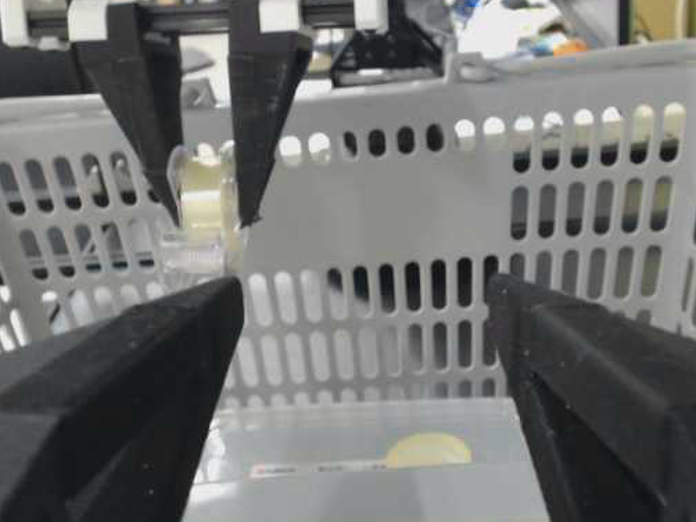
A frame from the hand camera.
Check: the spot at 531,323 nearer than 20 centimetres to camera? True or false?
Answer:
true
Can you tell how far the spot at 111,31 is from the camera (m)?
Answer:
The camera is 0.284 metres from the spot at 111,31.
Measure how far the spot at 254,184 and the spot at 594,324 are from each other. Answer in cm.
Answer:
Looks like 18.6 centimetres.
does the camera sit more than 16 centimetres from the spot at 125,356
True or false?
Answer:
false
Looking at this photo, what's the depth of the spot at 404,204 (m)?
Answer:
Roughly 0.392 metres from the viewpoint.
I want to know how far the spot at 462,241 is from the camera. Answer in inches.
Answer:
15.8 inches, roughly.
